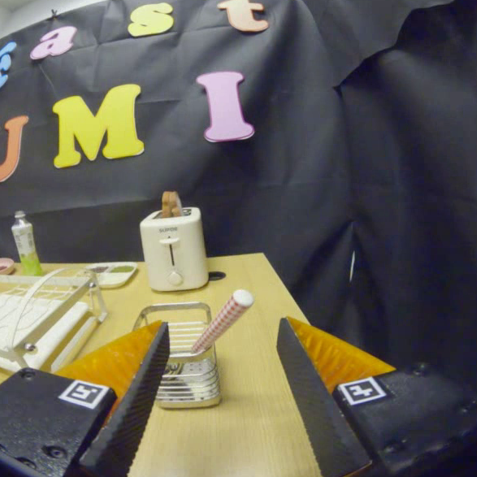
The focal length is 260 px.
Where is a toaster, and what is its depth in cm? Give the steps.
Pixel: (174, 248)
Edges: (143, 254), (204, 246)
Apparent size = √((204 − 143)² + (254 − 246)²) = 62 px
Real size ≈ 12.6 cm
Distance = focal length × real size ÷ apparent size = 260 × 12.6 ÷ 62 = 52.8 cm
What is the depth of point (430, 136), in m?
0.432
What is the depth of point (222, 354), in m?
0.306
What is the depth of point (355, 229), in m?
0.875
